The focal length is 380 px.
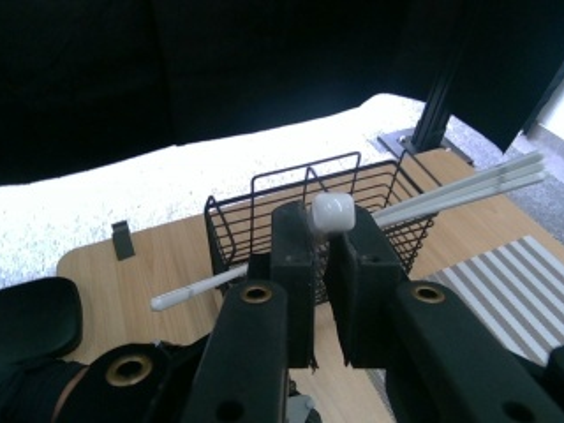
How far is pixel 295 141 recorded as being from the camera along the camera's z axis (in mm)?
1622

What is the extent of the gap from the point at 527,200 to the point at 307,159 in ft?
2.79

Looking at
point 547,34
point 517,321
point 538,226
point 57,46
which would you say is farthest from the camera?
point 547,34

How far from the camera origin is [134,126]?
115.7 centimetres

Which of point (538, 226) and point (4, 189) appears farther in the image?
point (4, 189)

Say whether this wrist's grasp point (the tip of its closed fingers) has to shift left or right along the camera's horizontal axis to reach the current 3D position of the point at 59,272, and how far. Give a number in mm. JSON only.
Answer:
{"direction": "left", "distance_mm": 264}

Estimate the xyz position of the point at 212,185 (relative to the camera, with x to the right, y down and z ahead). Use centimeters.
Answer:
(-25.9, -9.5, 142.9)

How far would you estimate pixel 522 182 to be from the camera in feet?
0.97

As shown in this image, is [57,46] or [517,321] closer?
[517,321]

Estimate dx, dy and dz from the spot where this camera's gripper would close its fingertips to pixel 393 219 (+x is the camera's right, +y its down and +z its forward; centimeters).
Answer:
(9.5, 0.1, 24.6)

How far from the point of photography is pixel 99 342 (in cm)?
38.1

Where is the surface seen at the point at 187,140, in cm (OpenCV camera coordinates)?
(-31.3, -23.7, 127.3)

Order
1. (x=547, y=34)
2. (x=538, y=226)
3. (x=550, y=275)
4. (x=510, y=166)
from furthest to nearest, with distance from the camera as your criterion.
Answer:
(x=547, y=34) → (x=538, y=226) → (x=550, y=275) → (x=510, y=166)

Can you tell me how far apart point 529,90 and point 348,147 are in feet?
2.18

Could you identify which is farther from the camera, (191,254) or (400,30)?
(400,30)

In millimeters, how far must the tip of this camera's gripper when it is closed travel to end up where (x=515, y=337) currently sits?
397

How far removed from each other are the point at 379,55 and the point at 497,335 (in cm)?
122.3

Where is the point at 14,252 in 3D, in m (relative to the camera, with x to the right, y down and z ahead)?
(-0.846, 0.131, 1.207)

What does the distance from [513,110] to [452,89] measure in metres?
0.25

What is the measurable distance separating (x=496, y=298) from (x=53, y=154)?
1147 mm

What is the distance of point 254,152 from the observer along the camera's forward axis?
156.6 centimetres

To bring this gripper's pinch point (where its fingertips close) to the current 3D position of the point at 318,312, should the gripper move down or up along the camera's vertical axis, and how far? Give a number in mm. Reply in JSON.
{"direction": "down", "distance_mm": 104}

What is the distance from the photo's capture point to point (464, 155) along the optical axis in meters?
1.61

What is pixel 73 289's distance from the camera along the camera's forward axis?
400 millimetres

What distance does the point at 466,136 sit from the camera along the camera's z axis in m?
1.71

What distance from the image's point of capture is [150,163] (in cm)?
150.6

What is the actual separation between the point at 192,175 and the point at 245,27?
58.9cm
